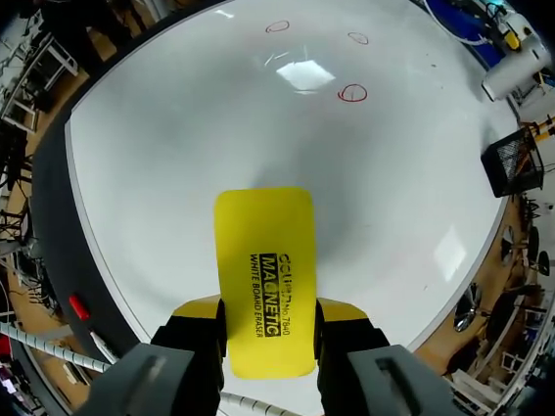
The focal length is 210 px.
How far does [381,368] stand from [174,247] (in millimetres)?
179

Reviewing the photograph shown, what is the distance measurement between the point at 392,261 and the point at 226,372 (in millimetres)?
193

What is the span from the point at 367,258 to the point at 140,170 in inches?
9.44

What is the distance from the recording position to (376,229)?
172 mm

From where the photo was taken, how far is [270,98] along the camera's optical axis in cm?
19.0

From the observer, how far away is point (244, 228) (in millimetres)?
92

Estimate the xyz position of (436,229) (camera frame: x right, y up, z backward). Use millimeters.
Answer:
(170, -22, -172)

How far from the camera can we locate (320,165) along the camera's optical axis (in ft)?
0.59

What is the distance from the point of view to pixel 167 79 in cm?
19.7

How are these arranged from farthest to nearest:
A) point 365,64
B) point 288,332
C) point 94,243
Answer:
point 365,64 → point 94,243 → point 288,332

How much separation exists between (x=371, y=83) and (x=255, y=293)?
0.25 metres

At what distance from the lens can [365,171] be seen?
17.9cm

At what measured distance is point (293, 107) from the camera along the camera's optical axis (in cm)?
18.9

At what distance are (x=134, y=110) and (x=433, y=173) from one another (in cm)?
36.3

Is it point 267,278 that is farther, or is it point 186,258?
point 186,258

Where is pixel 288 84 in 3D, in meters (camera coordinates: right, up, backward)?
(0.013, 0.132, -0.193)

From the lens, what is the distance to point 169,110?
19.0 centimetres

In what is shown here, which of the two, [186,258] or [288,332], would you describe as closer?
[288,332]

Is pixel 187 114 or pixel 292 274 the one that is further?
pixel 187 114

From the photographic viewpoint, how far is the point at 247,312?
0.280ft

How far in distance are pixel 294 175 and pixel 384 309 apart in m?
0.15

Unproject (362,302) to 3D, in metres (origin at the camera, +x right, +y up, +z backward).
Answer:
(0.078, -0.086, -0.163)

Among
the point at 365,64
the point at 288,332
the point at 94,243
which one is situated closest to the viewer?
the point at 288,332
